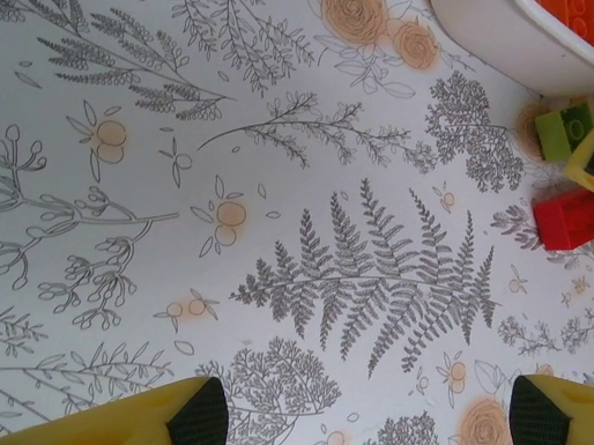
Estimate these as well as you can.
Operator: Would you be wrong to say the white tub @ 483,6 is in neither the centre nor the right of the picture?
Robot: Yes
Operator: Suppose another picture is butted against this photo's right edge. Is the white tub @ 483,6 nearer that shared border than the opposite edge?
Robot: Yes
